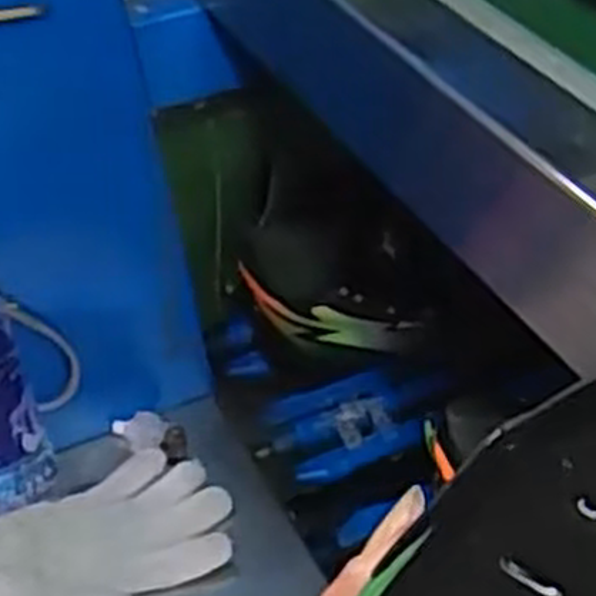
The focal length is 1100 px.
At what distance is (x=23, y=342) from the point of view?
742 mm

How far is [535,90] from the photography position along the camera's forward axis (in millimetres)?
423

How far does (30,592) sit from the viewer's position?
2.293 ft

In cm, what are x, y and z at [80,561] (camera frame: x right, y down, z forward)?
(-13.9, 17.0, 71.9)

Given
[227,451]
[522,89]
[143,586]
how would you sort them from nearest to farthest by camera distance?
[522,89] → [143,586] → [227,451]

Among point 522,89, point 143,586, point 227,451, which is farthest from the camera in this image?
point 227,451

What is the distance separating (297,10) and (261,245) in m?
0.33

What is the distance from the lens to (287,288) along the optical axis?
871 mm

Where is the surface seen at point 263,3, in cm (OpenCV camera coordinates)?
(-1.8, -16.2, 62.2)

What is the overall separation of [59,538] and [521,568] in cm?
55.7

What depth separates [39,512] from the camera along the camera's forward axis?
0.75 metres

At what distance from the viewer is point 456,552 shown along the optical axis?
223 millimetres

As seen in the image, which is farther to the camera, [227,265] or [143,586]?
[227,265]

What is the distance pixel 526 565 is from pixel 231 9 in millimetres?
522

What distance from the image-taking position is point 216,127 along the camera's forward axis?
786 mm

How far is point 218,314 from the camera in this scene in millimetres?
897

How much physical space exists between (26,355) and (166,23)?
237mm

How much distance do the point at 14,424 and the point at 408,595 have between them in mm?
543

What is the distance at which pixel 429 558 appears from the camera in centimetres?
22.4

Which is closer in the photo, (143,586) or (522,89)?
(522,89)

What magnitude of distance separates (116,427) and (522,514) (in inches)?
25.17

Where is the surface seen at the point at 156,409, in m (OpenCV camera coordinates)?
(-0.106, 0.086, 0.847)
